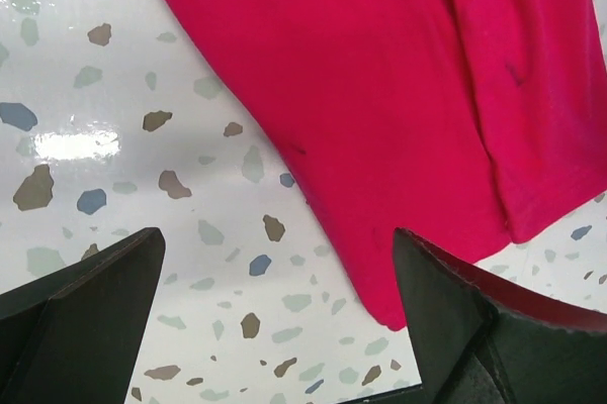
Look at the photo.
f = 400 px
Left or right: where is the red cloth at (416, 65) relative to the jaws?
right
how far do the fingers have to go forward to get to the red cloth
106 mm
